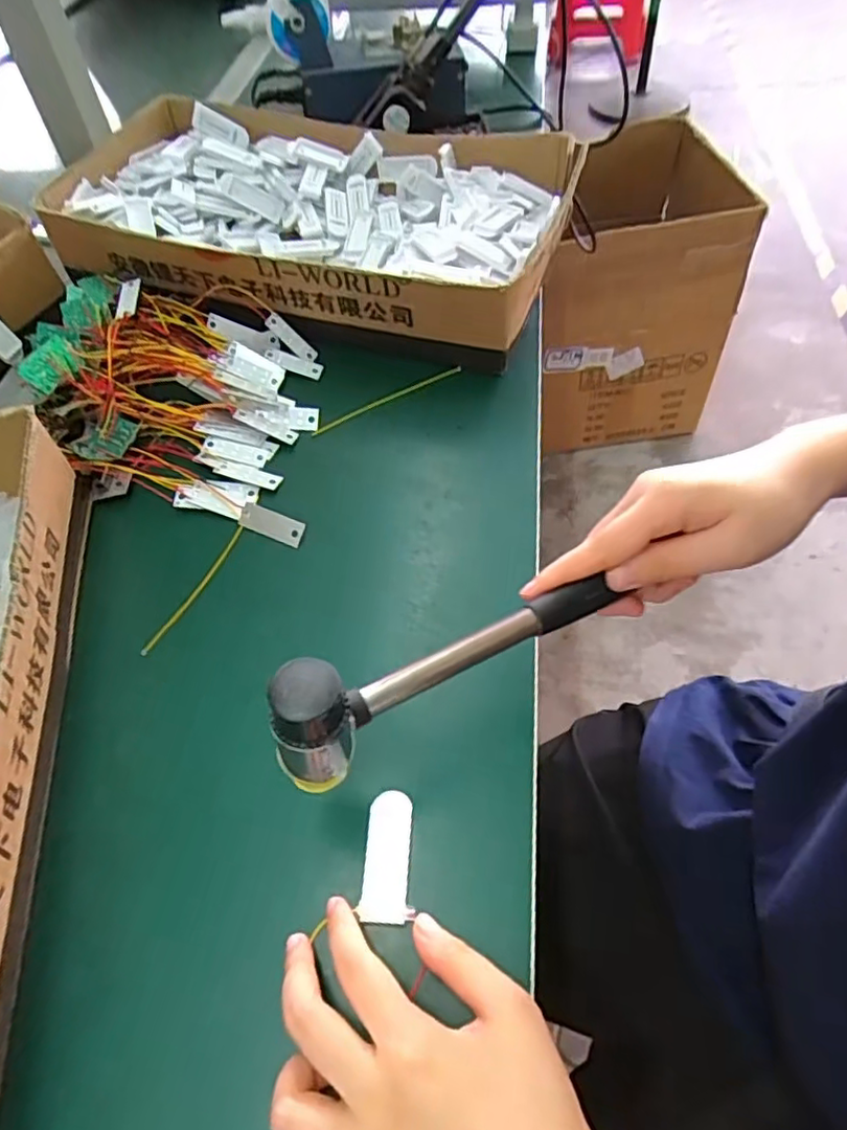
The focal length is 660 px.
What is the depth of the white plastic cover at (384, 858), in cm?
31.3
